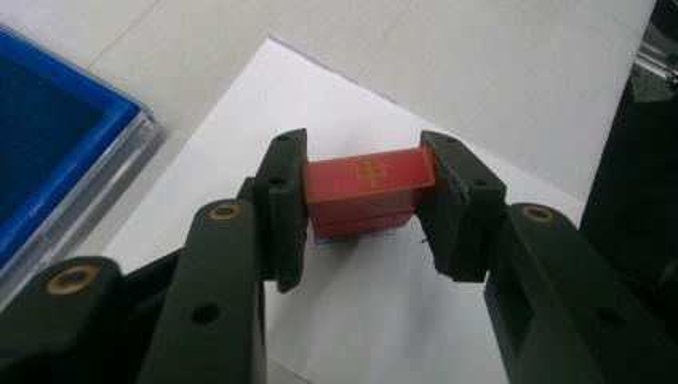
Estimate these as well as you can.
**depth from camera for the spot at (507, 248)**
6.9cm

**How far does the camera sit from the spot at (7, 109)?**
11.4cm

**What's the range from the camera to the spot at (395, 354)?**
11.6cm

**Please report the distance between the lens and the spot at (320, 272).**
12.2cm

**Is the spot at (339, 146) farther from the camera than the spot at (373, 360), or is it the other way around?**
The spot at (339, 146)

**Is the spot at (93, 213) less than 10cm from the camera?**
Nope

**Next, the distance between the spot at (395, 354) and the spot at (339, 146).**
7.8cm

